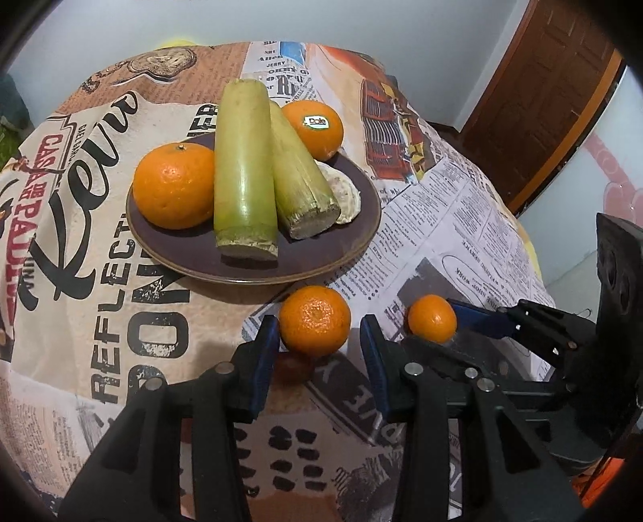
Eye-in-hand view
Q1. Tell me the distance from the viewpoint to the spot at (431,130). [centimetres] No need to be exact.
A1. Approximately 35 cm

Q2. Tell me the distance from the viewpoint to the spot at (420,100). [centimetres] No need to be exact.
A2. Approximately 143 cm

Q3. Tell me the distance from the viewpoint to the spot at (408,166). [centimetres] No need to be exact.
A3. Approximately 25 cm

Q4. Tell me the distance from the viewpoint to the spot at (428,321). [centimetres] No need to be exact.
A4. Approximately 14 cm

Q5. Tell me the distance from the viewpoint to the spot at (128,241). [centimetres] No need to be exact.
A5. Approximately 13 cm

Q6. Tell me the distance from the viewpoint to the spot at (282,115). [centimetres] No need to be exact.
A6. Approximately 16 cm

